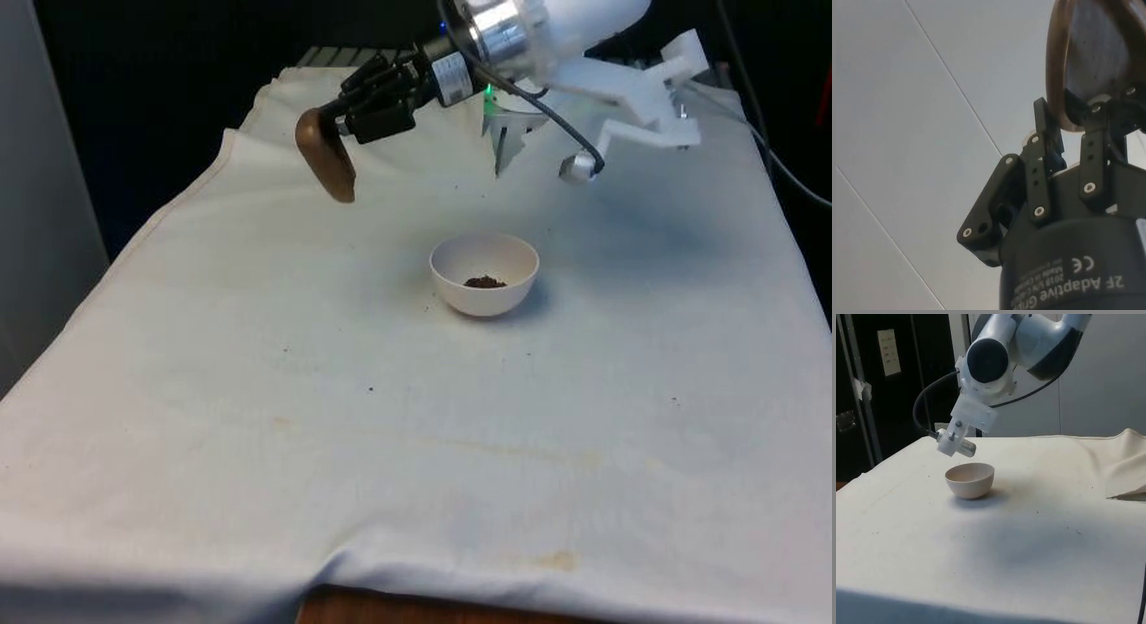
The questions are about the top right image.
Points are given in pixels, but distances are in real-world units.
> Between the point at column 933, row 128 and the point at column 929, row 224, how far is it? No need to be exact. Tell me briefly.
Straight line: 31 cm.
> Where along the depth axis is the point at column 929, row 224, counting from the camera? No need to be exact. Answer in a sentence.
That's 126 cm.
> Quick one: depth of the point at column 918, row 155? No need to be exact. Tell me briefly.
About 119 cm from the camera.
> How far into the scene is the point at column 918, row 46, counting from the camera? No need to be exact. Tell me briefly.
About 111 cm.
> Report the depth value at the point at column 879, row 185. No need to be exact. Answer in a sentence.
That's 118 cm.
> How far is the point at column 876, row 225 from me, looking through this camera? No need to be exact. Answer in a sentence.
Its depth is about 121 cm.
